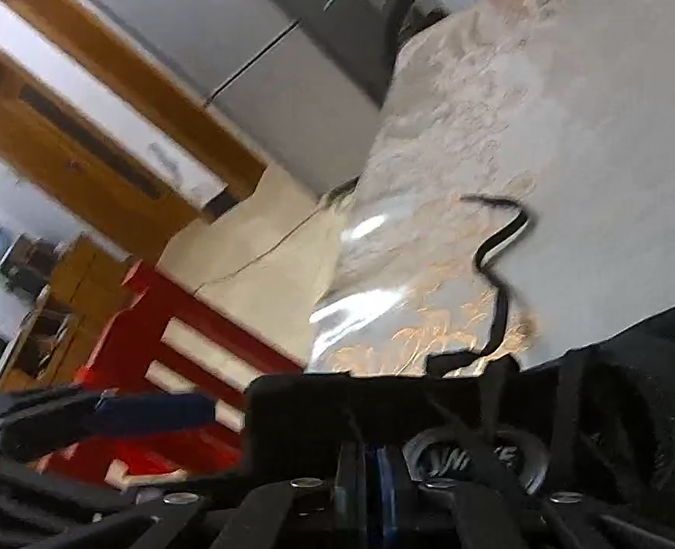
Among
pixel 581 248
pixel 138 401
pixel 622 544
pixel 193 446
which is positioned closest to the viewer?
pixel 622 544

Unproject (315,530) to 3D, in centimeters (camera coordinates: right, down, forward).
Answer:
(-0.4, 3.9, 8.3)

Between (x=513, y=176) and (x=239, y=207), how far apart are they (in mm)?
2976

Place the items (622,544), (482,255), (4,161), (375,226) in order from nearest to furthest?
1. (622,544)
2. (482,255)
3. (375,226)
4. (4,161)

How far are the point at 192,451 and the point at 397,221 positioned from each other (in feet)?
1.633

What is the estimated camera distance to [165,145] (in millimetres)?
3158

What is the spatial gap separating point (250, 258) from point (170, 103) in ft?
3.472

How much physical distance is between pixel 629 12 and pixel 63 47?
9.858ft

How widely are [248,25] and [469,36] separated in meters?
1.476

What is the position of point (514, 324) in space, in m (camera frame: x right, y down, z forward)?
(0.091, 0.025, 0.287)

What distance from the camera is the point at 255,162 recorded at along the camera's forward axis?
3301 mm

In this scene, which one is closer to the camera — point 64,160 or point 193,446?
point 193,446

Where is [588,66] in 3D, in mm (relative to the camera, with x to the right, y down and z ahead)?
(181, -156, 376)

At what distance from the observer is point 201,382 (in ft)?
2.712

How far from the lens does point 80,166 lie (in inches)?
142.39

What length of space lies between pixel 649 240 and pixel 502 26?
1.158ft

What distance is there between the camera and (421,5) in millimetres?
1668

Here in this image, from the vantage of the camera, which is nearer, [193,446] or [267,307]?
[193,446]

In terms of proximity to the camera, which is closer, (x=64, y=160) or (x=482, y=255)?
(x=482, y=255)

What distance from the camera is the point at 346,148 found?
2172mm

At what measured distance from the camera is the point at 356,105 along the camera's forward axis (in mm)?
2011

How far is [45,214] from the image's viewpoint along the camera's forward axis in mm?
3740

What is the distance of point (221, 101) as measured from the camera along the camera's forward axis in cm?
207.9
